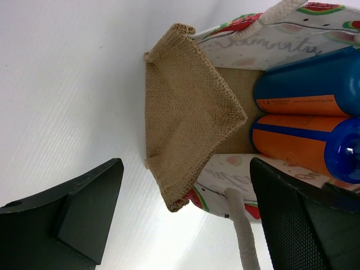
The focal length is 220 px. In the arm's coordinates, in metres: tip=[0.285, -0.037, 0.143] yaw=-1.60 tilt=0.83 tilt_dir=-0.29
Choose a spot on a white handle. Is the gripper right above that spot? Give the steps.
White handle: at (242, 225)
Spot straight below the gripper: (184, 163)
Error right in the picture ≈ 0.028 m
Error up in the picture ≈ -0.034 m
Picture right, in the arm's axes = (cos(yaw), sin(yaw)) = (cos(-1.60), sin(-1.60)) = (-0.029, -1.000)
Picture up, in the arm's axes = (-sin(yaw), cos(yaw)) = (1.000, -0.029)
Move = error right · picture right + error up · picture up = 0.028 · (-0.029, -1.000) + (-0.034) · (1.000, -0.029) = (-0.035, -0.027) m
Goal = tip + move = (0.285, -0.037) + (-0.035, -0.027) = (0.250, -0.064) m
Length of the move = √((-0.035)² + (-0.027)²) = 0.044 m
Lined up (within 0.02 m)? 0.044 ≥ 0.02, so no
